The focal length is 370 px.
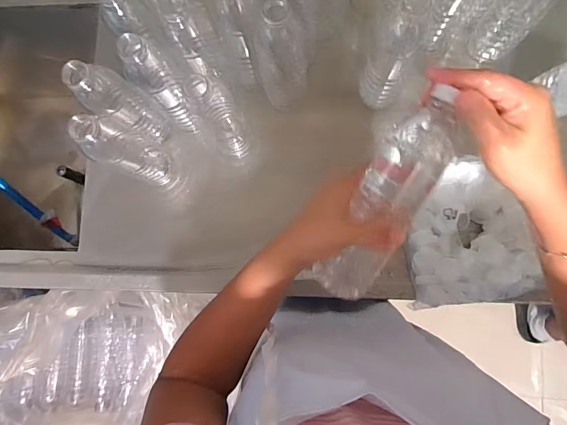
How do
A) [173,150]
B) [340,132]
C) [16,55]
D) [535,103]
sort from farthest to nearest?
[16,55] > [340,132] > [173,150] > [535,103]

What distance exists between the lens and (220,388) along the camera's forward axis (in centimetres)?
39.3

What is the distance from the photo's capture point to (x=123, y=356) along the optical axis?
848mm

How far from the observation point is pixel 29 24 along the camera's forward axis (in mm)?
955

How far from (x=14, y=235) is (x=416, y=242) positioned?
1043 millimetres

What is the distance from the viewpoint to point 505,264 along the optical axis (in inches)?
19.47

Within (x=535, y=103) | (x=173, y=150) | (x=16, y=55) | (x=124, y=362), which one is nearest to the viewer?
(x=535, y=103)

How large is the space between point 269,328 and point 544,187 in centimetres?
29.4

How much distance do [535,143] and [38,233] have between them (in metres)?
1.201

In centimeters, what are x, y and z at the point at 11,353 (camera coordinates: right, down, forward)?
(-53.8, 27.9, 70.4)

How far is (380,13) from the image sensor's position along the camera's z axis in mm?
592

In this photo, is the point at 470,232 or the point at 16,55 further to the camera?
the point at 16,55

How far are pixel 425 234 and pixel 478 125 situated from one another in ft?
0.821

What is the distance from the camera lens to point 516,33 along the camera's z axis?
1.673ft

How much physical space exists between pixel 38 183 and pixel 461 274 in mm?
1193

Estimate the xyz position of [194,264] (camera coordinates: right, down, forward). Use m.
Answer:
(-0.140, 0.083, 0.574)

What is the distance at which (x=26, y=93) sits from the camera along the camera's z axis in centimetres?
106.1

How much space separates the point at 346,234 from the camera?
323 mm

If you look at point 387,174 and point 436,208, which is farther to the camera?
point 436,208

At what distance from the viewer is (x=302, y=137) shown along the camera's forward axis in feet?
2.098

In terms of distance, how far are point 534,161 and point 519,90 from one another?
2.21 inches

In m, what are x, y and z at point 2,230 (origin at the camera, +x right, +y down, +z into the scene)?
(-0.762, 0.049, 0.974)

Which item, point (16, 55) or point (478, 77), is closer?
point (478, 77)
